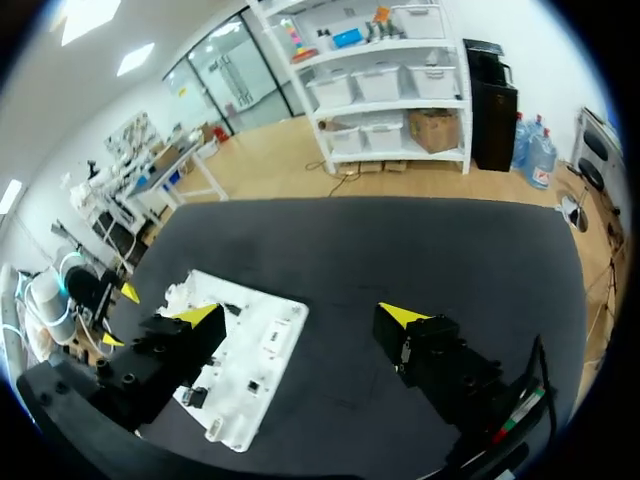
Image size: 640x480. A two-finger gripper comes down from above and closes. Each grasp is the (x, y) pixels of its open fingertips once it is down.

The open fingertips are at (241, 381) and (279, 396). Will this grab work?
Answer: Yes

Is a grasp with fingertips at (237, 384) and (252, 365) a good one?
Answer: No

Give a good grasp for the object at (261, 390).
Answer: [[243, 383], [275, 391]]

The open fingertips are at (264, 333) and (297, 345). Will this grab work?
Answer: Yes

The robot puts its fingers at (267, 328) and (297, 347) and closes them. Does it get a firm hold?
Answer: Yes

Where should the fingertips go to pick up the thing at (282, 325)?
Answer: [[261, 331], [297, 355]]

